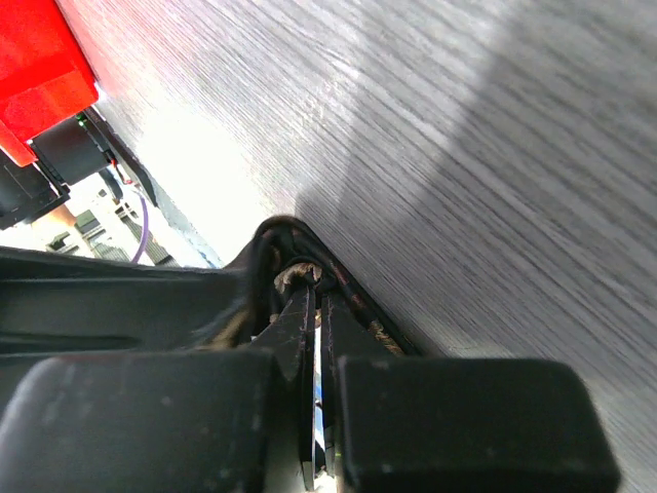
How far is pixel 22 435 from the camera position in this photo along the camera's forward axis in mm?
31

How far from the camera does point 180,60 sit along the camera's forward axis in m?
0.140

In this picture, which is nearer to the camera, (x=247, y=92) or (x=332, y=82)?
(x=332, y=82)

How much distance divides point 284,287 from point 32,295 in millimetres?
73

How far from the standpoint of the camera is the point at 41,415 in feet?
0.103

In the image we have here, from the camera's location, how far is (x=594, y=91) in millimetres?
45

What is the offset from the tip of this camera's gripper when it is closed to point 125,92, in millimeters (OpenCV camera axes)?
(-124, -113, 97)

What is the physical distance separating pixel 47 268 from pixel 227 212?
119mm

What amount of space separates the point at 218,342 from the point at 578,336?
9.0 centimetres

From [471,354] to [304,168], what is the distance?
0.225 ft

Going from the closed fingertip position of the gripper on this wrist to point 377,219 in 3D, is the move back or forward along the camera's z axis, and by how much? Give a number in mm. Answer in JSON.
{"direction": "back", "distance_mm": 48}

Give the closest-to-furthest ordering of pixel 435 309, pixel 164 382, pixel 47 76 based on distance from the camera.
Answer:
pixel 164 382 → pixel 435 309 → pixel 47 76

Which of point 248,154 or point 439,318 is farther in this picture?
point 248,154

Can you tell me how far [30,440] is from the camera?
0.100ft

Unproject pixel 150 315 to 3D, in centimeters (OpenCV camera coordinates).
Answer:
(-5.2, 2.0, 11.7)

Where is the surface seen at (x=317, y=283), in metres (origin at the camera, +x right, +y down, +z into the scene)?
(-0.004, 0.013, 0.138)

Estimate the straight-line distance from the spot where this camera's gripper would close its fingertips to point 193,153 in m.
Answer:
0.110

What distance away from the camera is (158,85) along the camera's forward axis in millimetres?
181

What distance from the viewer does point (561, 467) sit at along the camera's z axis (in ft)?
0.096

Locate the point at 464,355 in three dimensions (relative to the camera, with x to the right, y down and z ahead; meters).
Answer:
(0.037, 0.031, 0.112)

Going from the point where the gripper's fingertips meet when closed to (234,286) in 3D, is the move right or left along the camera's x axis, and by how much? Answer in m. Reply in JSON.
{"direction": "left", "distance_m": 0.027}

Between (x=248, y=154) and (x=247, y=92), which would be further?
(x=248, y=154)

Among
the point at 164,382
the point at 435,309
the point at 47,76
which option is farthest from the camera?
the point at 47,76

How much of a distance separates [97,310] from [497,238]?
4.24 inches

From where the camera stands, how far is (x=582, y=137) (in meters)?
0.049

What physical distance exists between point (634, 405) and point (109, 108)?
39.4 cm

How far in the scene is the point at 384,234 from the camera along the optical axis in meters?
0.103
